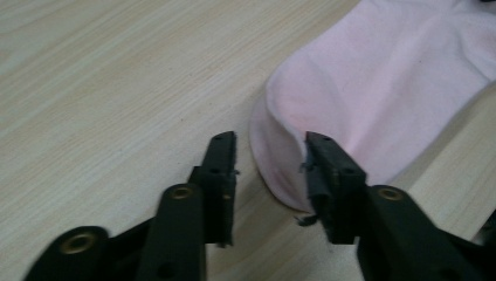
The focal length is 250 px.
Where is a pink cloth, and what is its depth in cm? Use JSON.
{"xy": [372, 87], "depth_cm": 11.8}
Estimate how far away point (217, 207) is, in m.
0.08
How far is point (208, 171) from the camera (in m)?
0.08
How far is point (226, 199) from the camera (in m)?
0.08
